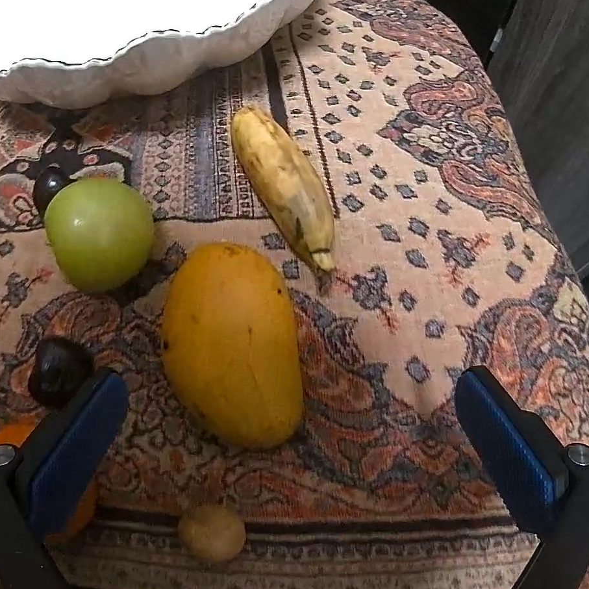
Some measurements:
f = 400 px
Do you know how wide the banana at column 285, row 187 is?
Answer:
roughly 0.028 meters
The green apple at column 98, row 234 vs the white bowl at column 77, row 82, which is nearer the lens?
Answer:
The green apple is closest.
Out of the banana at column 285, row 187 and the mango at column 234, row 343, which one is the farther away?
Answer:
I'd go with the banana.
